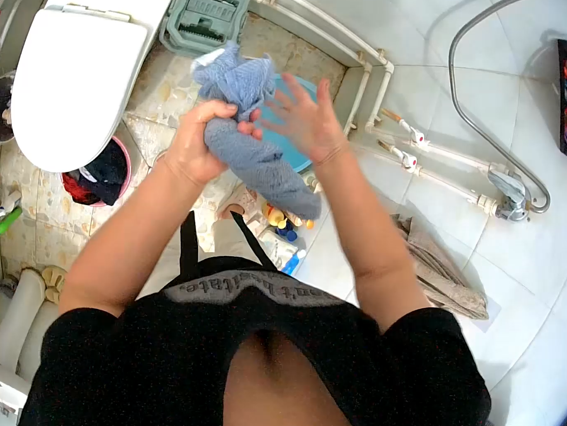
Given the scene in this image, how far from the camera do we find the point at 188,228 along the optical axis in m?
0.46

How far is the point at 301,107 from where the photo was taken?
13.93 inches

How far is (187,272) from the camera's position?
36.0 centimetres

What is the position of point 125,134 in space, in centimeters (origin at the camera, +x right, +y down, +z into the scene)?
(-61.2, -30.8, 82.0)

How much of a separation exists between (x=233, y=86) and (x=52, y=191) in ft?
3.44

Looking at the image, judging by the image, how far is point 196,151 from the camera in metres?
0.25

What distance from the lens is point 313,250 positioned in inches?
39.90

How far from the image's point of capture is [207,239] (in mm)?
1137

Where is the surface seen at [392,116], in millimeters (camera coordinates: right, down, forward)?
(315, -260, 630)

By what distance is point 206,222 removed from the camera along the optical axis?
111.5cm

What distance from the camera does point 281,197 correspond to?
282 mm

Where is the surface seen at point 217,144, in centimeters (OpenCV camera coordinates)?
(-6.3, -6.7, 23.6)

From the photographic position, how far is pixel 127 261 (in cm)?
20.2

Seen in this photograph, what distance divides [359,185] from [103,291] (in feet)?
1.06
